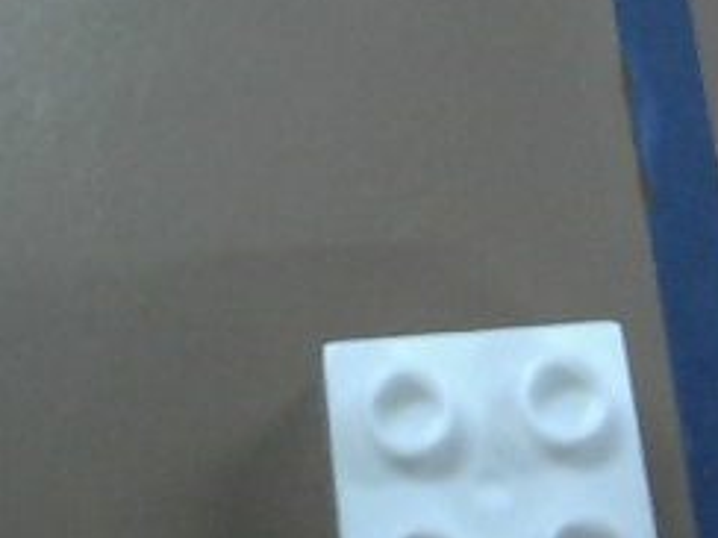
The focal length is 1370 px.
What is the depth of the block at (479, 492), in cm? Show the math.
Actual size ≈ 3.2 cm
Endpoints: (335, 505), (646, 479)
Apparent size = √((646 - 335)² + (505 - 479)²) = 312 px
Depth = focal length · actual size / apparent size = 1370 · 3.2 / 312 = 14.1 cm
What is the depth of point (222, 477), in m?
0.160
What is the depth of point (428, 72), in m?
0.177
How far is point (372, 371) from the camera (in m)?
0.143
